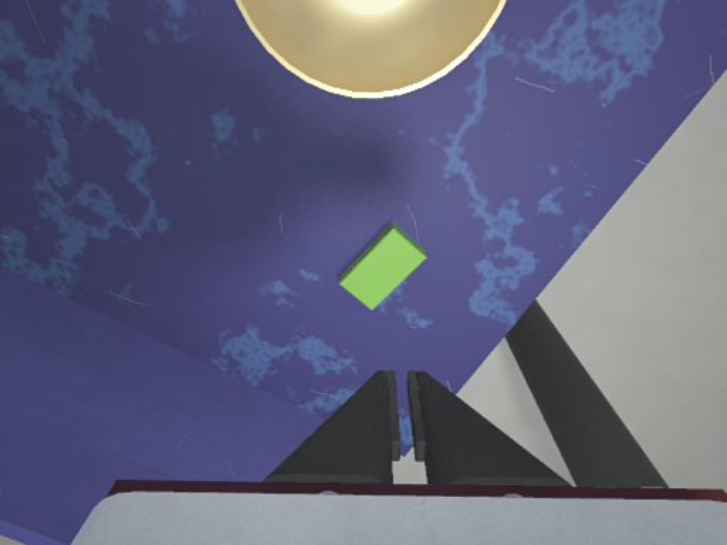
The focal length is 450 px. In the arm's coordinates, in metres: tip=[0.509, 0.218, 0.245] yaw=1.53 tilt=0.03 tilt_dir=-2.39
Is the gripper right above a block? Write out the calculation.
Block: pixel (382, 266)
Going straight down, the gripper lands at: (388, 191)
Gap right in the picture ≈ -0.005 m
Gap up in the picture ≈ -0.057 m
Picture right, in the arm's axes = (cos(yaw), sin(yaw)) = (cos(1.53), sin(1.53)) = (0.041, 0.999)
Picture up, in the arm's axes = (-sin(yaw), cos(yaw)) = (-0.999, 0.041)
Move = gap right · picture right + gap up · picture up = -0.005 · (0.041, 0.999) + (-0.057) · (-0.999, 0.041) = (0.057, -0.007) m
Goal = tip + move = (0.509, 0.218) + (0.057, -0.007) = (0.566, 0.211) m
Length of the move = √(0.057² + (-0.007)²) = 0.057 m
Lined up (within 0.02 m)? 0.057 ≥ 0.02, so no
